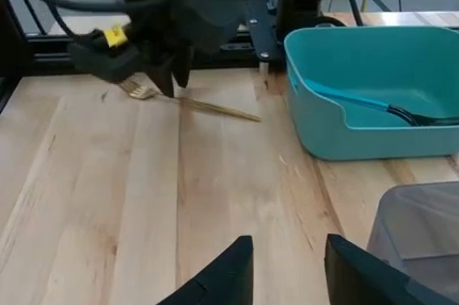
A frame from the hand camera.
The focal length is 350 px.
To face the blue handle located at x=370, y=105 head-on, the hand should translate 0.109 m right and 0.007 m up.
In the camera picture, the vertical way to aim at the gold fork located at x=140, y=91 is up.
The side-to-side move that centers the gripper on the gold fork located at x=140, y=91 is 0.157 m left.
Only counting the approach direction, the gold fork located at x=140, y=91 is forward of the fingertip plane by 0.339 m.
